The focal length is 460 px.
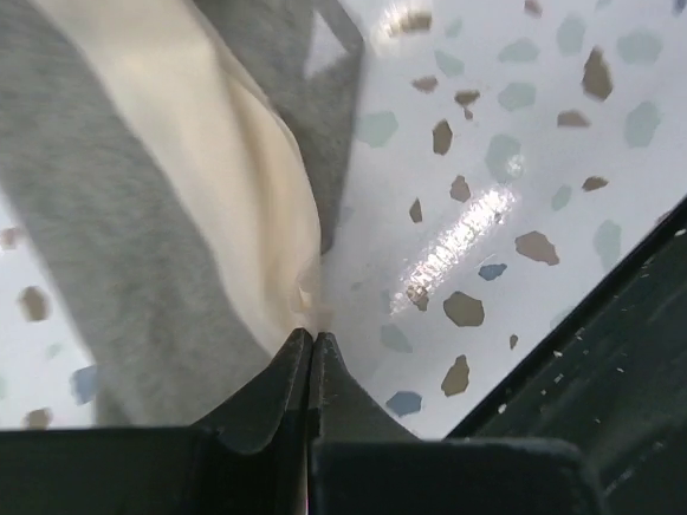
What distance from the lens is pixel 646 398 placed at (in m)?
0.200

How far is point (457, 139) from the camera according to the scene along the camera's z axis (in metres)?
0.194

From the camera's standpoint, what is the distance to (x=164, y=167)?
7.58 inches

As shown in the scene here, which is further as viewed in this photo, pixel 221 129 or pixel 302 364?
pixel 221 129

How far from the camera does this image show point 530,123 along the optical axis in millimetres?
193

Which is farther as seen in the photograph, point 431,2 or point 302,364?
point 431,2

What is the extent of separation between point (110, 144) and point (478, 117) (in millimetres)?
155

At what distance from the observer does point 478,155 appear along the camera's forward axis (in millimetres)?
195

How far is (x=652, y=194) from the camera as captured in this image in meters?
0.196

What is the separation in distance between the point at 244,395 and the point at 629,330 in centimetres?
17.9

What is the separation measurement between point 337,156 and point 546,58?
3.74 inches

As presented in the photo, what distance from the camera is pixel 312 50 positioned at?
190mm

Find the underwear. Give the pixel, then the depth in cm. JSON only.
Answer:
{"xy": [131, 216], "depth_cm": 19.5}

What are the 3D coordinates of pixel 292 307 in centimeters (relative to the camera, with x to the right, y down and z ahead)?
(-2.1, 2.1, 19.0)

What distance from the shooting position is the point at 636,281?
197 mm

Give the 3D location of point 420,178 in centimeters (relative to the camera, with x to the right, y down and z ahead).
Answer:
(3.2, -3.3, 19.6)

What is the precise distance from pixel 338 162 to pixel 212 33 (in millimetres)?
72
